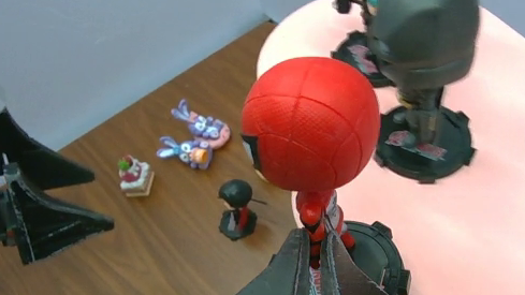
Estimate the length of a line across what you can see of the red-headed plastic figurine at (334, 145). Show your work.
Physical size ~ 3.5 cm
Endpoints: (271, 182), (379, 119)
Size in pixels = sqrt((379 - 271)**2 + (182 - 119)**2) = 125 px
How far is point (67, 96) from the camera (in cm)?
76.6
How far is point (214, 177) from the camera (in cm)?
70.0
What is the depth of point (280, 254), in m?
0.115
